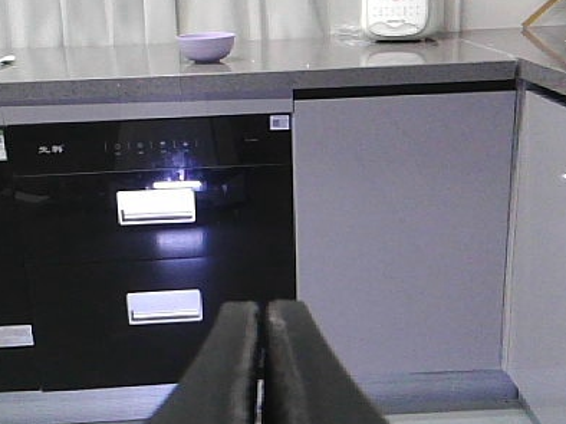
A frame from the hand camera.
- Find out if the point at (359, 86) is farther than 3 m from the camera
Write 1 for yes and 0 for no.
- 0
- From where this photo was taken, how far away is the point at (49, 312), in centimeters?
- I'd estimate 156.5 cm.
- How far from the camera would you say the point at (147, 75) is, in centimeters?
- Roughly 139.9 cm.
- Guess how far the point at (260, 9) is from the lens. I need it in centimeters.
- That's 198.2 cm.
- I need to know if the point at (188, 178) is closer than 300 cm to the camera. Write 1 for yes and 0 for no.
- 1
